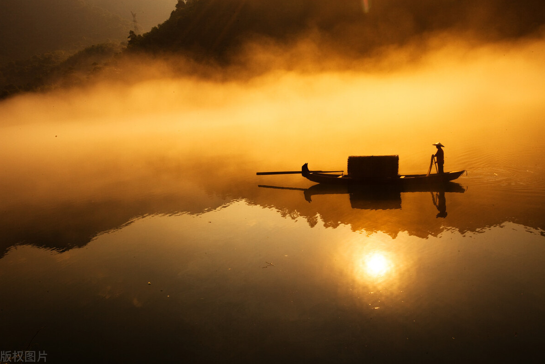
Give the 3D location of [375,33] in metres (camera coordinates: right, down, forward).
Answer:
(24.68, -35.37, 76.96)

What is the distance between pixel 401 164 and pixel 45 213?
73.9 feet

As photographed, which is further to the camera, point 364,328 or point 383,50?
point 383,50

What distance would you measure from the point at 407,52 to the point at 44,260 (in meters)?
81.9

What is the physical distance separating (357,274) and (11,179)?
31.2m

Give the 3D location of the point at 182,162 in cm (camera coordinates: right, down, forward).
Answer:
(-832, -181, 2988)

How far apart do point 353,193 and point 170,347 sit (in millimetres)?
12862

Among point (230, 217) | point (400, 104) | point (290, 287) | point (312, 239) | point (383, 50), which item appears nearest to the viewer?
point (290, 287)

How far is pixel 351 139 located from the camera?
34.3 meters

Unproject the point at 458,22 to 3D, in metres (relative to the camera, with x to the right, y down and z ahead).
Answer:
(42.15, -36.16, 72.95)

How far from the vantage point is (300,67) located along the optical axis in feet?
262

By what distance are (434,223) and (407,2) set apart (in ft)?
270

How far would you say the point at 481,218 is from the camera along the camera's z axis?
42.5 ft

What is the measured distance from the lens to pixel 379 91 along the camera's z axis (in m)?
71.0

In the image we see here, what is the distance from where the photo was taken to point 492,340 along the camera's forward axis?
6.90m

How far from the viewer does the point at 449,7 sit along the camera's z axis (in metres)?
74.1

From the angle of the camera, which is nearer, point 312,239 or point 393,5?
point 312,239

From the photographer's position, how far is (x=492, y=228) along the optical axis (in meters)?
12.0

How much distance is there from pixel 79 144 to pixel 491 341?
59.3 metres

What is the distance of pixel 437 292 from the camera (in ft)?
28.1

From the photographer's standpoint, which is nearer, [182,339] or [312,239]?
[182,339]

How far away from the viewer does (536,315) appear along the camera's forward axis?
744cm

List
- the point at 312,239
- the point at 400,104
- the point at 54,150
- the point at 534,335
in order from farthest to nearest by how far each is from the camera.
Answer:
the point at 400,104 > the point at 54,150 > the point at 312,239 > the point at 534,335
